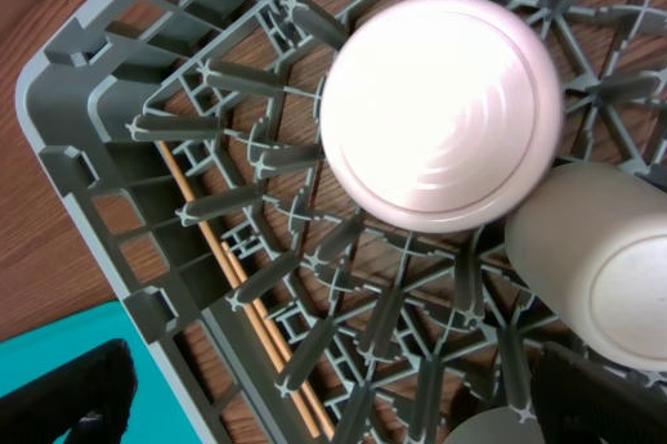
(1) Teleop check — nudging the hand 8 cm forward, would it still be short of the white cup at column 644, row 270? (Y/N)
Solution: N
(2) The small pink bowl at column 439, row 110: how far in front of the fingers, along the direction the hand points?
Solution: About 9.9 cm, forward only.
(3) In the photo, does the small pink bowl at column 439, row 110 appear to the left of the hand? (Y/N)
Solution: N
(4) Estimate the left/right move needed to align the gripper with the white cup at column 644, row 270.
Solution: 10.4 cm to the right.
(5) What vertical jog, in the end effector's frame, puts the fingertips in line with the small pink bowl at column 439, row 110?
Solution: It's 3.8 cm up in the gripper's frame.
